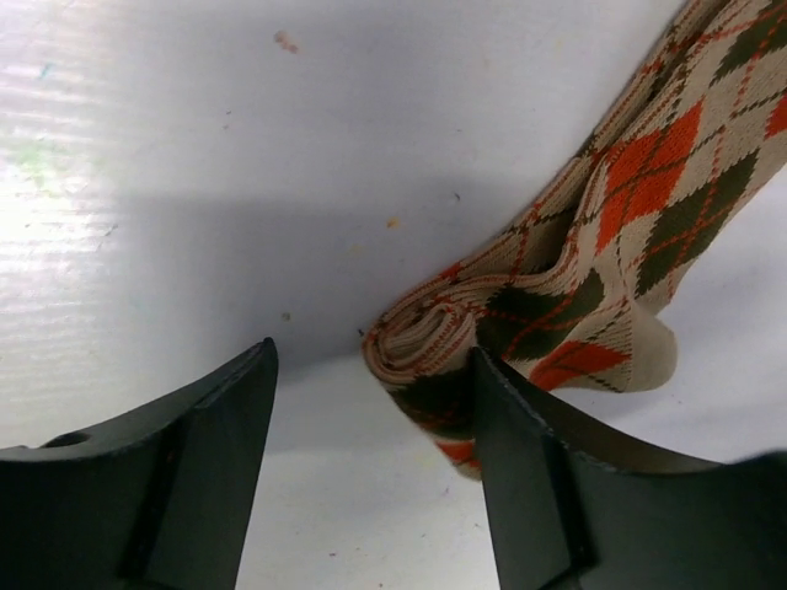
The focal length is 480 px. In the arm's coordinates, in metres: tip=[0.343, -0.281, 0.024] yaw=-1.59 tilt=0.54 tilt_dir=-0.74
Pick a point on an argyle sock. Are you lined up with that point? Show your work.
Argyle sock: pixel (563, 295)
Going straight down, the gripper lands at: (364, 341)
Gap right in the picture ≈ 0.063 m
Gap up in the picture ≈ 0.014 m
Picture right, in the arm's axes = (cos(yaw), sin(yaw)) = (cos(-1.59), sin(-1.59)) = (-0.019, -1.000)
Picture up, in the arm's axes = (-sin(yaw), cos(yaw)) = (1.000, -0.019)
Move = gap right · picture right + gap up · picture up = 0.063 · (-0.019, -1.000) + 0.014 · (1.000, -0.019) = (0.013, -0.063) m
New position = tip + move = (0.343, -0.281) + (0.013, -0.063) = (0.356, -0.344) m
Length of the move = √(0.013² + (-0.063)²) = 0.064 m
Lined up (within 0.02 m)? 0.064 ≥ 0.02, so no
